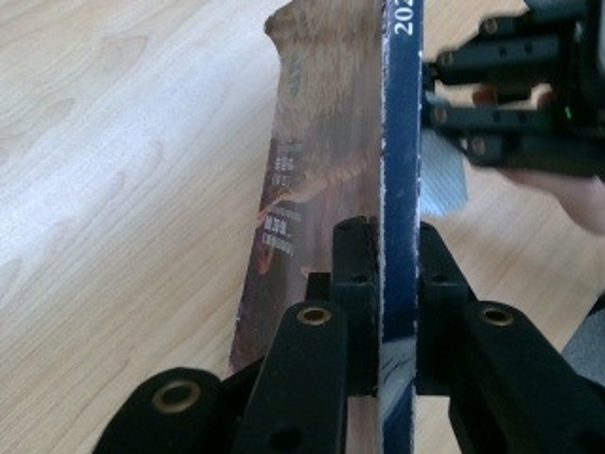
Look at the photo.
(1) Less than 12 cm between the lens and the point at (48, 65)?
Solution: No
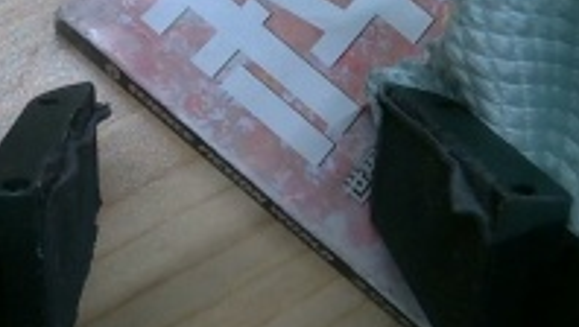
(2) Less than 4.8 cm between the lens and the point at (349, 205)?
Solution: No
